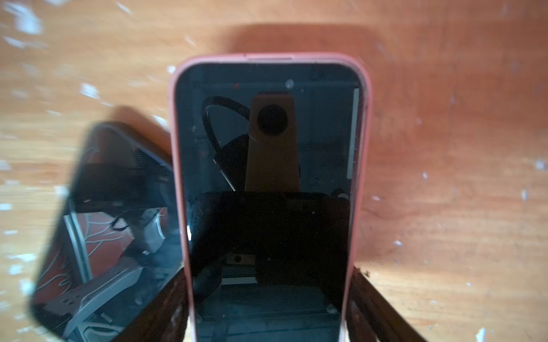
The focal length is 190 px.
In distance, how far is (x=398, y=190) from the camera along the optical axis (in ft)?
0.33

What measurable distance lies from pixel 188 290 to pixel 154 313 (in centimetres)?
2.1

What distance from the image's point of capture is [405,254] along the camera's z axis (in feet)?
0.35

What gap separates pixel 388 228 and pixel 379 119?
5.5cm

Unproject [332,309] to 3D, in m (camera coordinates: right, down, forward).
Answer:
(0.029, 0.060, 0.085)

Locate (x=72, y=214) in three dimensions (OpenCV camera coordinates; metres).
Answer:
(-0.114, 0.027, 0.112)

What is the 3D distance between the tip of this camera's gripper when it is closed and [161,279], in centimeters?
6.3

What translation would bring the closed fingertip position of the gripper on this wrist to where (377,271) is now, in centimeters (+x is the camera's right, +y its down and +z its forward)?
(6.4, 0.6, 1.5)

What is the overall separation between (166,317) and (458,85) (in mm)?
152

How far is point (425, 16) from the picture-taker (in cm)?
8.4

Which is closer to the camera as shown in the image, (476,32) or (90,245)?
(476,32)

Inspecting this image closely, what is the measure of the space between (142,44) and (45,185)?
0.10 meters

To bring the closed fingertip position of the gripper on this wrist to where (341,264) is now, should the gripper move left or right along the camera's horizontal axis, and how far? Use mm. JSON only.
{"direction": "right", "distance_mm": 32}

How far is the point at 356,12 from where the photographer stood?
0.282ft

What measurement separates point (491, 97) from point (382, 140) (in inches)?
1.94

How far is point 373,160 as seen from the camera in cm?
9.8

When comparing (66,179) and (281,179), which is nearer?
(281,179)

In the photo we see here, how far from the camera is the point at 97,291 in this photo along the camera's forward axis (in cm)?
11.8

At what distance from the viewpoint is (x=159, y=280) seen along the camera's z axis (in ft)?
0.36

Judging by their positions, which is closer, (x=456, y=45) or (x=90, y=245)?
(x=456, y=45)

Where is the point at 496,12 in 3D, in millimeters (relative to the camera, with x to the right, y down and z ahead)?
(97, -61, 81)

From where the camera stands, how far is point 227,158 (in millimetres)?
79

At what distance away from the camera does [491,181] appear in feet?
0.31

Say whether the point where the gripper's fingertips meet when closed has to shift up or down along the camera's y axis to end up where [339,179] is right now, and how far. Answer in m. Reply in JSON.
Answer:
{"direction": "up", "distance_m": 0.045}

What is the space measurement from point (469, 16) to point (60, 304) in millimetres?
267
